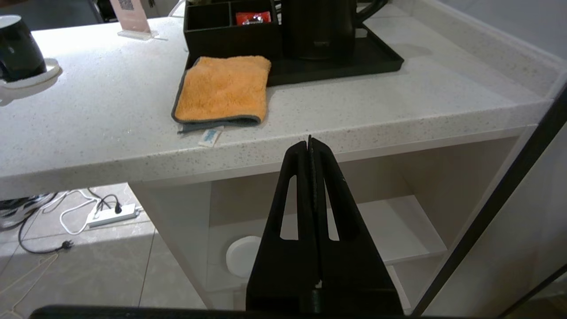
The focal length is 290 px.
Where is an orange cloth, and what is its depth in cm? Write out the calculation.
Position in the image: (223, 93)
Edge pixels: (182, 88), (265, 89)
Apparent size = √((265 - 182)² + (89 - 88)²) = 83 px
Actual size ≈ 11.4 cm
Distance = focal length · actual size / apparent size = 290 · 11.4 / 83 = 39.8 cm
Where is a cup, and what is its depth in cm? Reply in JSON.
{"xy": [22, 62], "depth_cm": 48.3}
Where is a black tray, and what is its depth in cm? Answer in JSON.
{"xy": [374, 59], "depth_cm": 48.3}
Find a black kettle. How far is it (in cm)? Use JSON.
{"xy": [320, 21], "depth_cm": 45.8}
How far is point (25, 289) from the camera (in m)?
1.122
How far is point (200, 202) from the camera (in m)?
0.663
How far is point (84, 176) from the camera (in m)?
0.343
